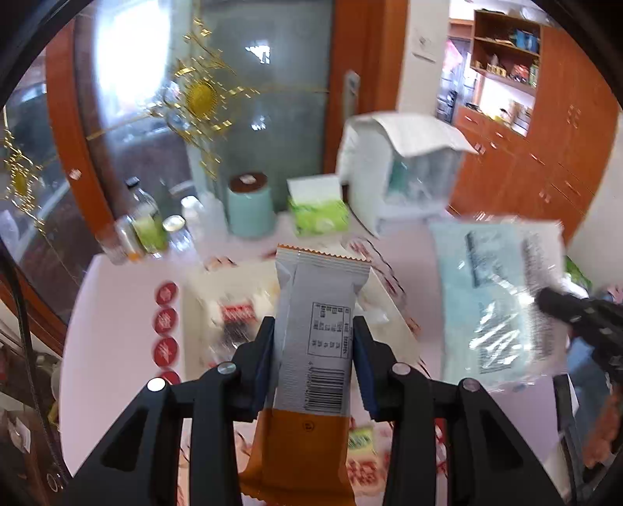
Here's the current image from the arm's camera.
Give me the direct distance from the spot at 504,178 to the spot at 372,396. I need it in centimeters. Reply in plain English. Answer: The actual distance between the spot at 504,178 and the spot at 372,396 is close to 208.1 centimeters.
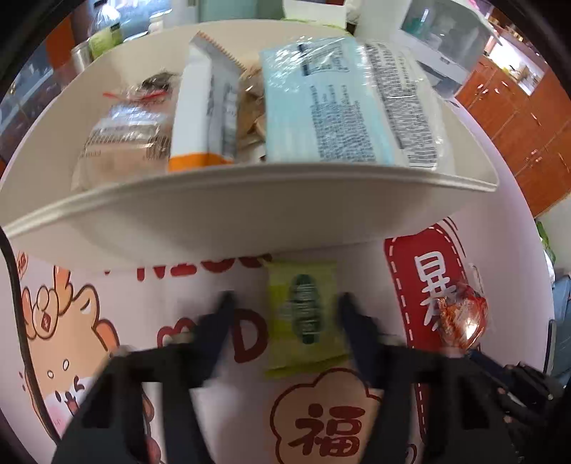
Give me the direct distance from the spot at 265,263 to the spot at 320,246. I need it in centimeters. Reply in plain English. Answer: The actual distance between the spot at 265,263 and the spot at 320,246 is close to 3.7 centimeters.
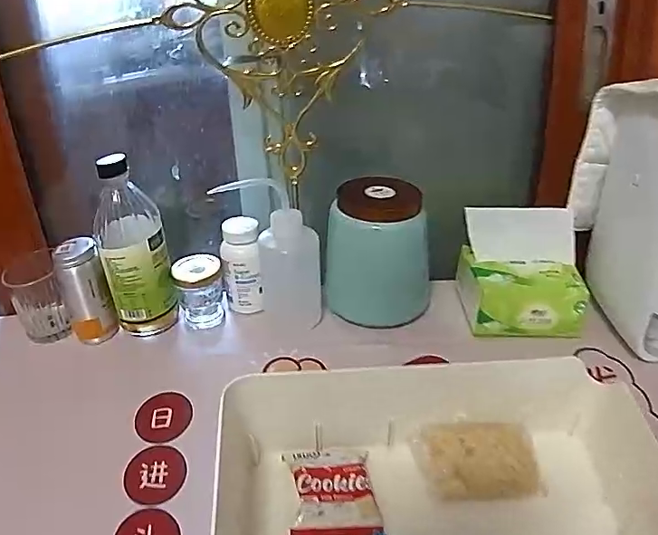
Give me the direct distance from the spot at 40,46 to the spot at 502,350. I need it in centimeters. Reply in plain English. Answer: The actual distance between the spot at 40,46 and the spot at 502,350 is close to 58.7 centimeters.
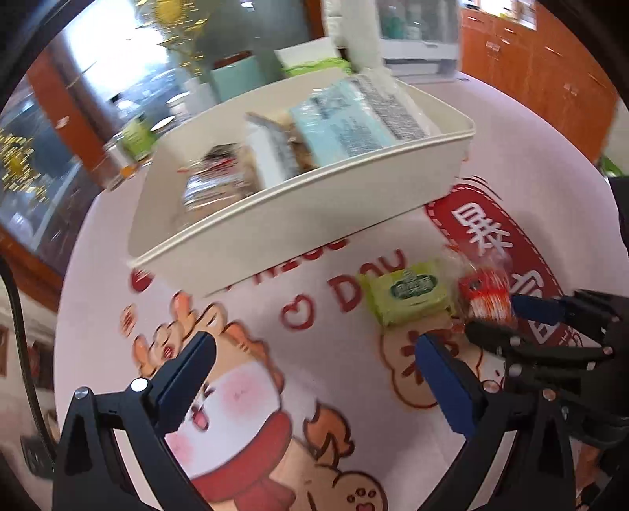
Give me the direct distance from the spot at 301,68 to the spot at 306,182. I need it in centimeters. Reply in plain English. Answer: The actual distance between the spot at 301,68 and the spot at 306,182 is close to 40.9 centimeters.
